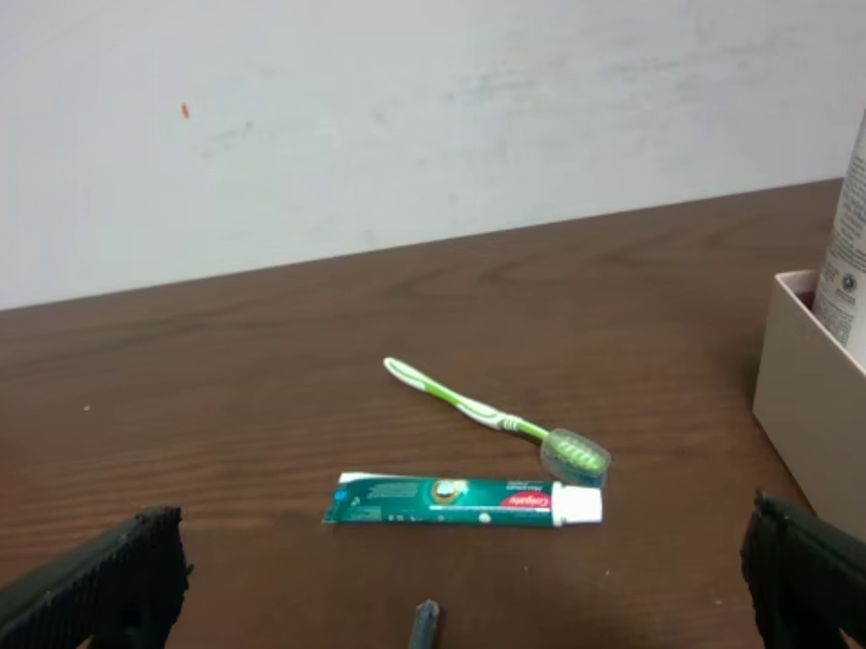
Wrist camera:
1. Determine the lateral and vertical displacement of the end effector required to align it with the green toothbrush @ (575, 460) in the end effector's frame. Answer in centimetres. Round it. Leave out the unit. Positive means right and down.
[6, 13]
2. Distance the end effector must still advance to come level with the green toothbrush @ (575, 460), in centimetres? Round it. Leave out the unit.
17
